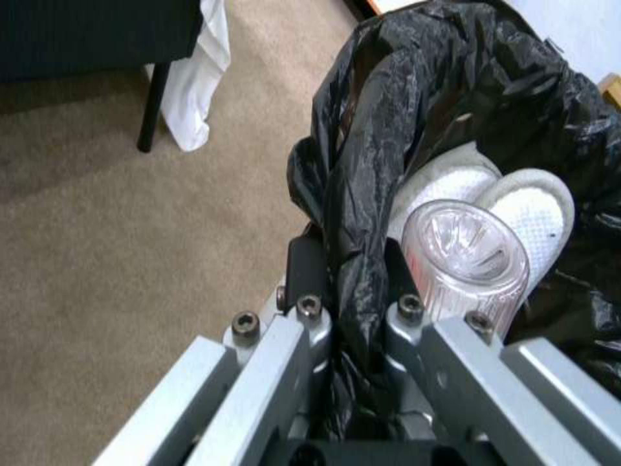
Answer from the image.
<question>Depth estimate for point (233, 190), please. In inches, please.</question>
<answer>About 29.1 in.</answer>
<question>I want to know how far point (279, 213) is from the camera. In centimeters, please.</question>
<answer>About 79.3 cm.</answer>
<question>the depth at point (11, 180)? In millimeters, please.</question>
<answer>About 488 mm.</answer>
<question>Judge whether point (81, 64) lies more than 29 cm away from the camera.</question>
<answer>Yes.</answer>
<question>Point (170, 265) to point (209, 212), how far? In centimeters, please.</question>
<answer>About 13.3 cm.</answer>
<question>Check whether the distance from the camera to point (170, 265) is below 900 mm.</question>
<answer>Yes.</answer>
